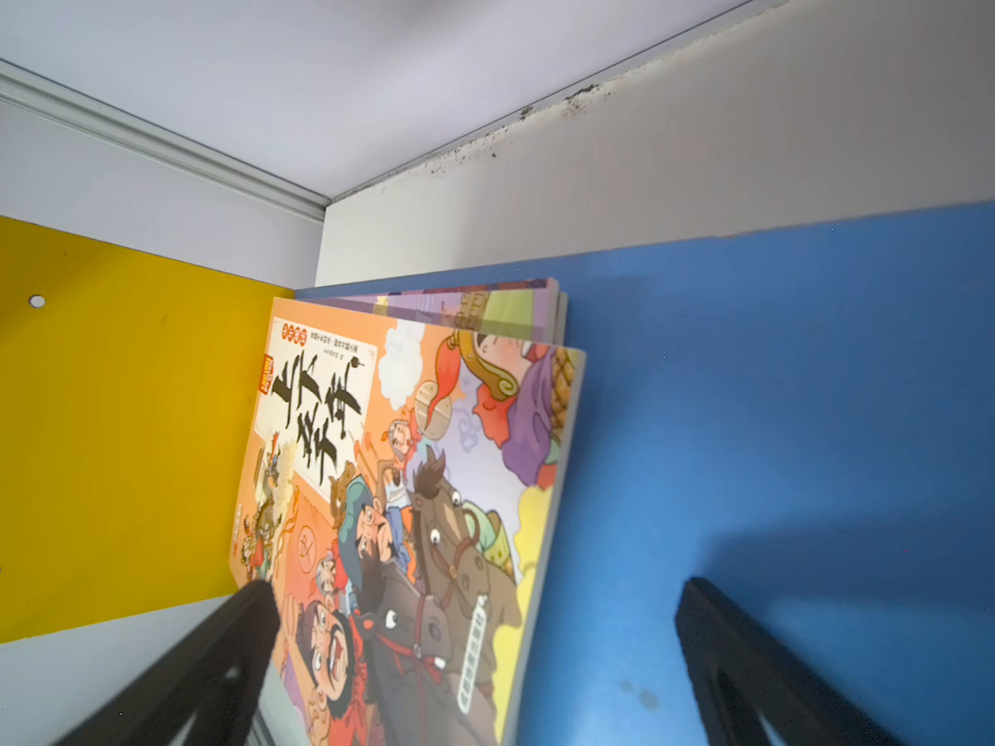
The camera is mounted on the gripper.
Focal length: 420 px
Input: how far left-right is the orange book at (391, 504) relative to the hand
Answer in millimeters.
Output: 30 mm left
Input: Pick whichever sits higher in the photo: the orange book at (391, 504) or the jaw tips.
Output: the orange book at (391, 504)
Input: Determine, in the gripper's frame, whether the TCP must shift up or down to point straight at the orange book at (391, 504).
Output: down
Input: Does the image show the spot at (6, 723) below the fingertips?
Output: yes
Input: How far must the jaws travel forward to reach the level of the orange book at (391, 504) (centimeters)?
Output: approx. 5.3 cm
